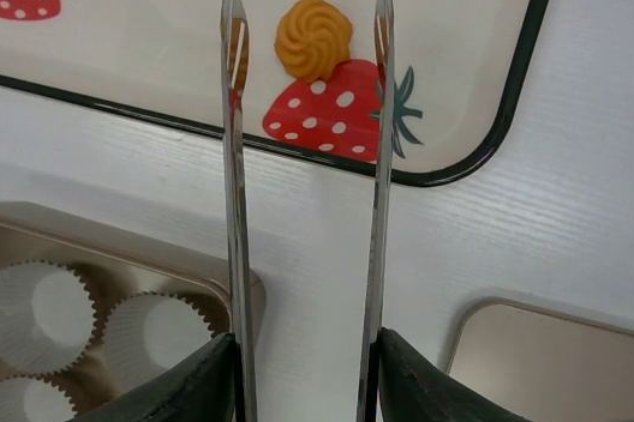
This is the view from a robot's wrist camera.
Q1. Jaw opening for the small round orange-yellow cookie?
A1. 1.6 in.

Q2. Can you measure the paper cup located at x=37, y=315 to the small round orange-yellow cookie located at x=315, y=31?
A2. 9.5 in.

Q3. Where along the depth axis is the small round orange-yellow cookie, counting from the camera?
A3. 9.8 in.

Q4. How far is the paper cup located at x=37, y=315 from me, looking through this camera?
A4. 11.9 in.

